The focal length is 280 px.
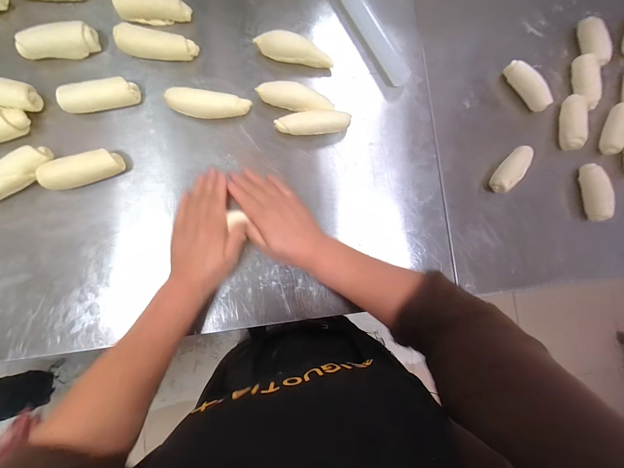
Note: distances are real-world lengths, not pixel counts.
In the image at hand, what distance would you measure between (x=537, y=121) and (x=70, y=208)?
750 millimetres

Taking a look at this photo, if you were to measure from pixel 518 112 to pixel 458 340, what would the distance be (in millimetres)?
424

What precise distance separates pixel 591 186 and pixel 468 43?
31.1 centimetres

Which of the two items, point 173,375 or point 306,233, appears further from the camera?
point 173,375

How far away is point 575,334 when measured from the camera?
38.4 centimetres

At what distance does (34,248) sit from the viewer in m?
0.360

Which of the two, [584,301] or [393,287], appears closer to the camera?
[393,287]

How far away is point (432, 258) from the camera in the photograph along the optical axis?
17.05 inches

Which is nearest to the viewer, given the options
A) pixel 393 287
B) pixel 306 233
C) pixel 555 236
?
pixel 393 287

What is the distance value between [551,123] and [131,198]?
70.0 cm

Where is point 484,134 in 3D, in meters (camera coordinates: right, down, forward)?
(0.288, -0.166, 0.461)

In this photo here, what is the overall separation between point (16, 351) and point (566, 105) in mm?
899

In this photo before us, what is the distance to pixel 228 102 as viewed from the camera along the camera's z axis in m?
0.388

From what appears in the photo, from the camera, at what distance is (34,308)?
0.350 metres

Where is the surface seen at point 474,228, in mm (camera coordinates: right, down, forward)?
(261, -8, 446)

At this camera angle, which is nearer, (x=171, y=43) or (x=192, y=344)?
(x=171, y=43)

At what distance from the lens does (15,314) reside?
0.347 metres

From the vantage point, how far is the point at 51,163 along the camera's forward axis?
1.144 ft

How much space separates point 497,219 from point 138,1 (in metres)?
0.627

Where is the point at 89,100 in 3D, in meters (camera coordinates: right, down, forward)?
(-0.292, -0.176, 0.363)

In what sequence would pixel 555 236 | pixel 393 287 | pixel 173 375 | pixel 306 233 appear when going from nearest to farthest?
1. pixel 393 287
2. pixel 306 233
3. pixel 555 236
4. pixel 173 375

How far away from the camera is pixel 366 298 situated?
343mm

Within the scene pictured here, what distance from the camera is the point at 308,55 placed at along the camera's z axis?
416 millimetres
